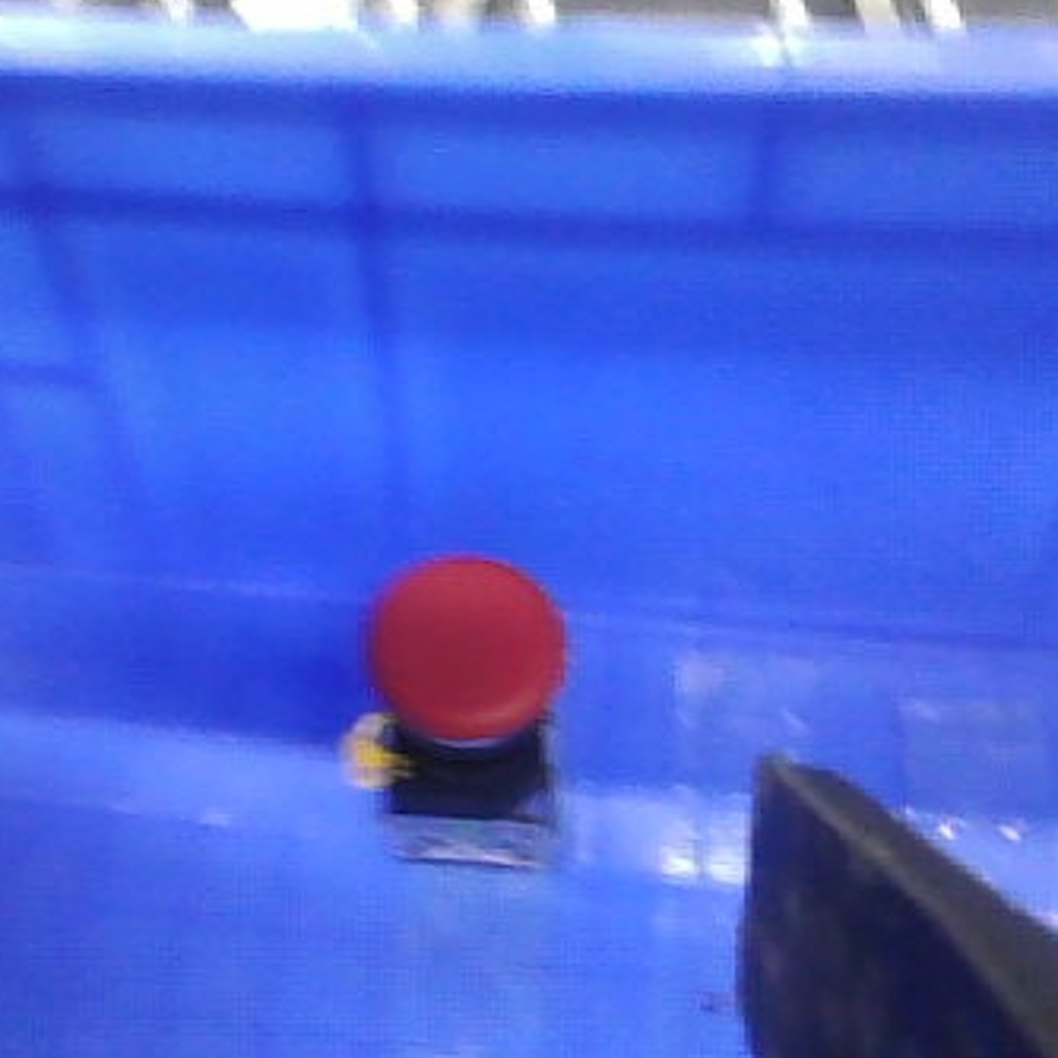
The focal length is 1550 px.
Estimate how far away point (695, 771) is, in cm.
33.8
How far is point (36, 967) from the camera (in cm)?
32.7
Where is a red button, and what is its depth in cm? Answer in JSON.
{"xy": [467, 635], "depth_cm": 28.2}
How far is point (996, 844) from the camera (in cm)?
32.1
